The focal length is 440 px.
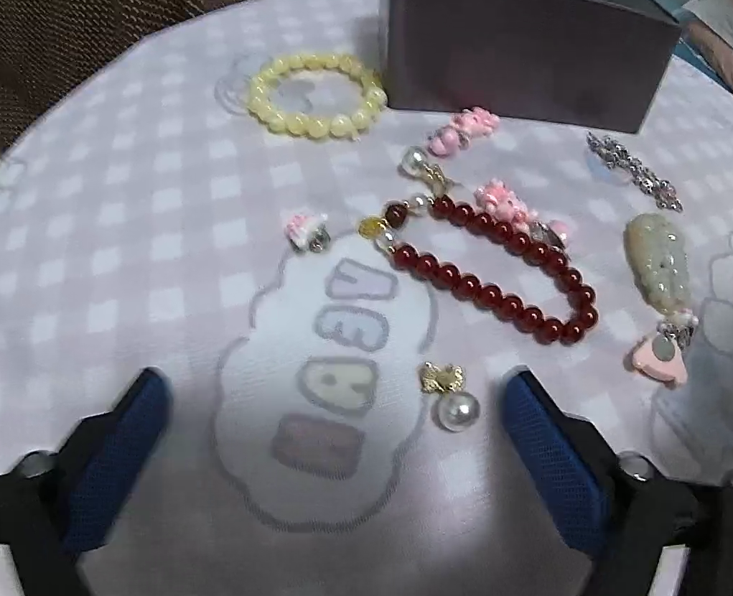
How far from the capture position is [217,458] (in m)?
0.11

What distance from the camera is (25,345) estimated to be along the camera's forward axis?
118mm

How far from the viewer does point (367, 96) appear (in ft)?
0.60

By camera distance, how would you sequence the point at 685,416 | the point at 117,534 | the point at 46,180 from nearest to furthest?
the point at 117,534, the point at 685,416, the point at 46,180

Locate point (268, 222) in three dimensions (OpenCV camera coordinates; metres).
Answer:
(-0.034, -0.026, 0.151)

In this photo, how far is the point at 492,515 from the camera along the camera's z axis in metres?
0.10

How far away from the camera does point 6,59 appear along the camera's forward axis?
0.45 metres

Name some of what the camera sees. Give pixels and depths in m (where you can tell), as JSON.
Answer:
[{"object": "yellow bead bracelet", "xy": [314, 95]}, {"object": "silver chain", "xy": [632, 169]}, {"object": "jade pendant", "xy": [657, 257], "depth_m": 0.148}, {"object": "pearl earring", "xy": [454, 398], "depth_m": 0.120}, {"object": "dark red bead bracelet", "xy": [485, 266]}, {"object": "grey open box", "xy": [520, 35], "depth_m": 0.151}]

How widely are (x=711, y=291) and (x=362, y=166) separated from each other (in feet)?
0.52

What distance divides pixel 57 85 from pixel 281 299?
68.1 centimetres

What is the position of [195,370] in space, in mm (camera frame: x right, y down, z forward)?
(-49, 22, 121)

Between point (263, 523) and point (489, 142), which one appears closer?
point (263, 523)

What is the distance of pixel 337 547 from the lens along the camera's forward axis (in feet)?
0.32

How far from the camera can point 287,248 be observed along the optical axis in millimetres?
145

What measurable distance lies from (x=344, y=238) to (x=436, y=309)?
0.04m

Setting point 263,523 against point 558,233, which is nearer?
point 263,523

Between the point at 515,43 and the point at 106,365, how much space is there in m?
0.20

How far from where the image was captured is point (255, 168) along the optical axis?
0.541ft
